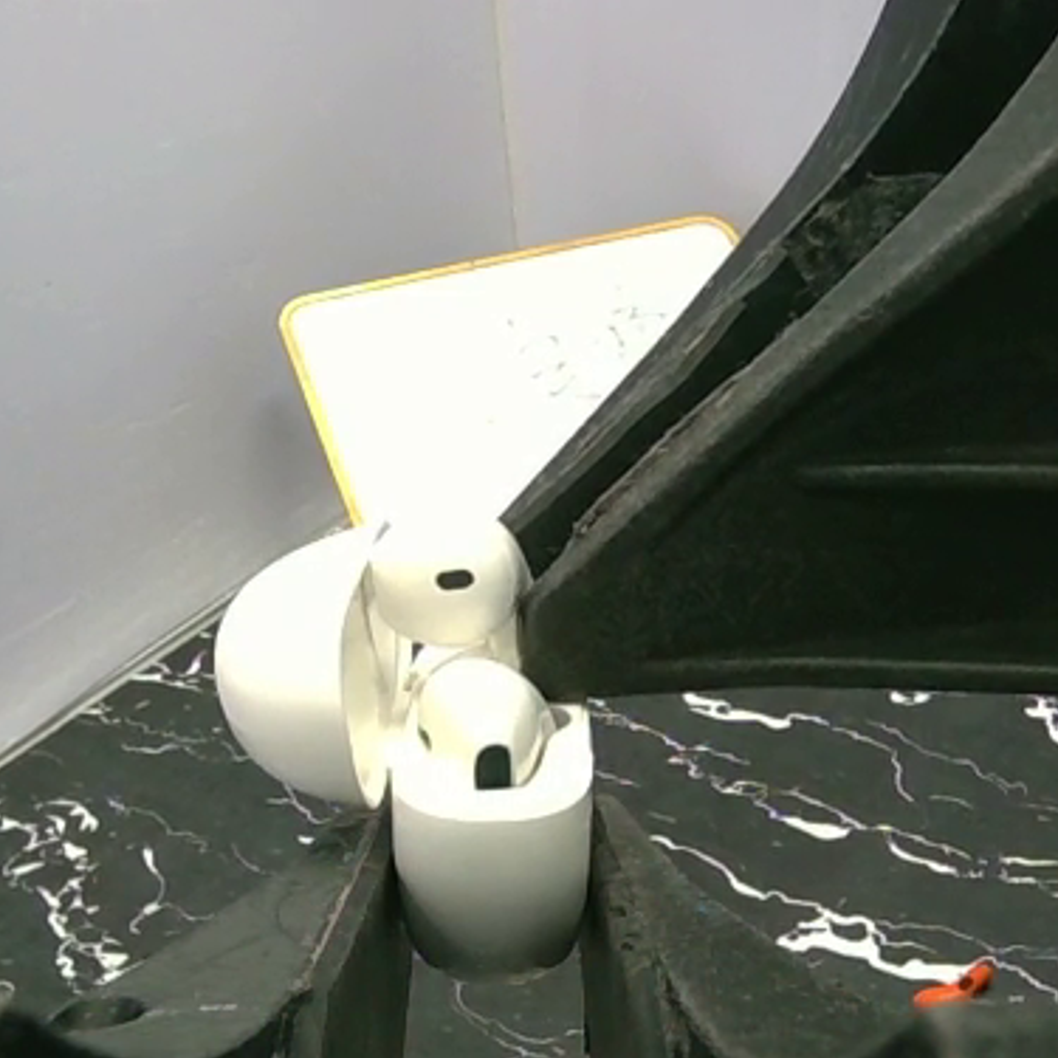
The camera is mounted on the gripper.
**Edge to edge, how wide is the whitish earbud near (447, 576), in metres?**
around 0.017 metres

